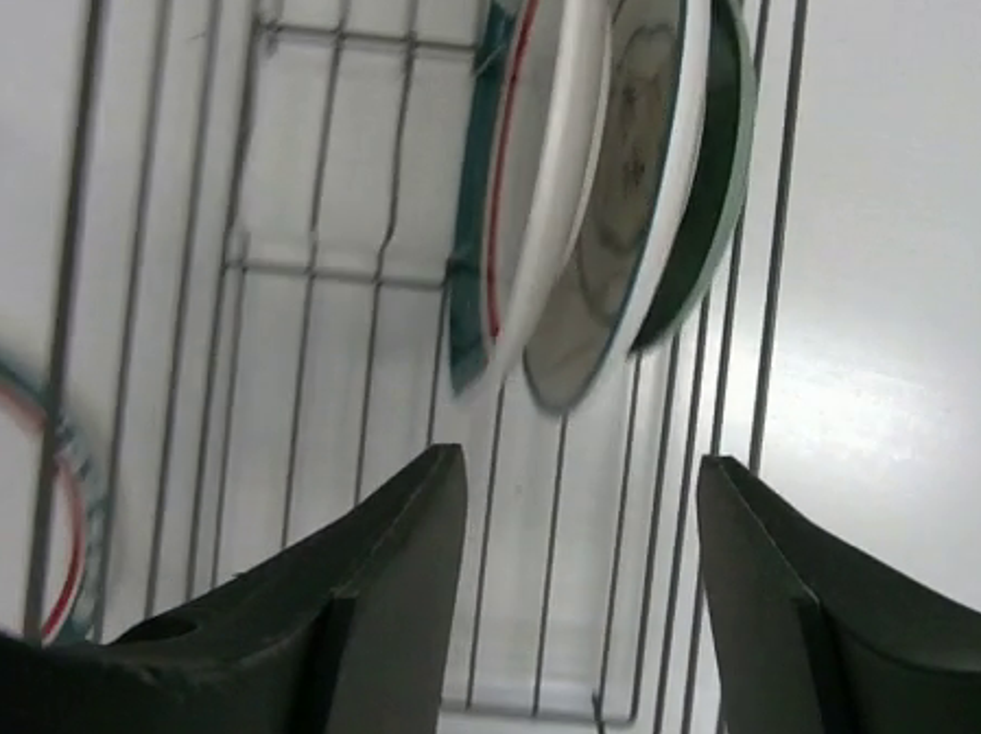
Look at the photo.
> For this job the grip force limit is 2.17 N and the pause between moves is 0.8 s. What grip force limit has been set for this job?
The grip force limit is 2.17 N.
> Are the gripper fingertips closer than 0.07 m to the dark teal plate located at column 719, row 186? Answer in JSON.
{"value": false}
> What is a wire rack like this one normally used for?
It is normally used for holding dishes upright so they can drain and dry.
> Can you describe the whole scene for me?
Several plates stand on edge in a metal wire rack on a pale, shiny surface. Part of another round item with a red ring and a blue-green rim shows at the left edge. Two dark gripper fingers reach in from the bottom of the view.
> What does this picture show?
It shows a gripper's dark fingers in front of a wire rack holding several upright plates.
